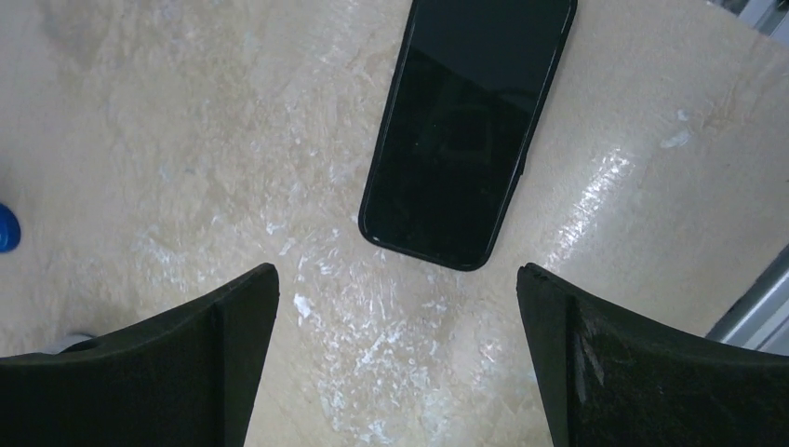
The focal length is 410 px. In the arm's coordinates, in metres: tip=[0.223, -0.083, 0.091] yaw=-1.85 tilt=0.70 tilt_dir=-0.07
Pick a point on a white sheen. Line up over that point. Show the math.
White sheen: pixel (595, 201)
Where the gripper would land: (422, 230)
Offset right in the image ≈ 0.091 m
Offset up in the image ≈ 0.016 m
Image right, in the arm's axes = (cos(yaw), sin(yaw)) = (cos(-1.85), sin(-1.85)) = (-0.276, -0.961)
Image up, in the arm's axes = (-sin(yaw), cos(yaw)) = (0.961, -0.276)
Move = offset right · image right + offset up · image up = 0.091 · (-0.276, -0.961) + 0.016 · (0.961, -0.276) = (-0.010, -0.092) m
Goal = tip + move = (0.223, -0.083) + (-0.010, -0.092) = (0.213, -0.175) m
Length of the move = √((-0.010)² + (-0.092)²) = 0.093 m
Lined up before moving (within 0.02 m)? 0.093 ≥ 0.02, so no
